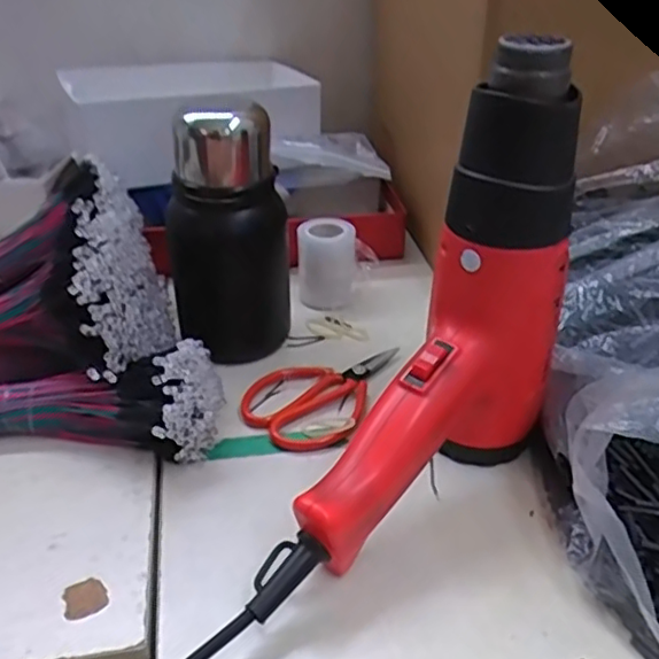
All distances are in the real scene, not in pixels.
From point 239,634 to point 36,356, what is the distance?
24.4 centimetres

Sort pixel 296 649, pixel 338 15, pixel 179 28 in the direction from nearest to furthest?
pixel 296 649, pixel 338 15, pixel 179 28

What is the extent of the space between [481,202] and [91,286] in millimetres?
231

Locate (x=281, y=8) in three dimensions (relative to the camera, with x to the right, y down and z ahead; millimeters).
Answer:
(-49, -331, 707)

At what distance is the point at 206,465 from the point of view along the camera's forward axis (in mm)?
428

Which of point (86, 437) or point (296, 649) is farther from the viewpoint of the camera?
point (86, 437)

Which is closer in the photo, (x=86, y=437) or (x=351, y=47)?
(x=86, y=437)

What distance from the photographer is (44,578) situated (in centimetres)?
35.4

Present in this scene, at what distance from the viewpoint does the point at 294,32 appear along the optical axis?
72.8 cm

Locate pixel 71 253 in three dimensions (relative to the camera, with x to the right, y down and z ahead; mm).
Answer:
(-155, -46, 414)

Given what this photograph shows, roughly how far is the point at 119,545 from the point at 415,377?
0.603ft

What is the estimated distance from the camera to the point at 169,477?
41.9 centimetres

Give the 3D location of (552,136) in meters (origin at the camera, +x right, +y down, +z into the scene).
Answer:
(0.109, -0.094, 0.335)

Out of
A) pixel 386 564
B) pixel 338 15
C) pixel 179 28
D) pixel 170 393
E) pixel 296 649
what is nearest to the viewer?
pixel 296 649

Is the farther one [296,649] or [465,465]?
[465,465]

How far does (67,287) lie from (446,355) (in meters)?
0.219

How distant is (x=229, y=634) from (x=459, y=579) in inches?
4.83

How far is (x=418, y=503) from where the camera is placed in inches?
15.67

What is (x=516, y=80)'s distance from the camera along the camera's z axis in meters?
0.320

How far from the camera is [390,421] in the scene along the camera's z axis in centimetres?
35.3

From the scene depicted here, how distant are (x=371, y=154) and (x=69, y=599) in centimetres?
44.8

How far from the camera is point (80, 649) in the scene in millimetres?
322

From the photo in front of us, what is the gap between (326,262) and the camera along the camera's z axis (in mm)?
560
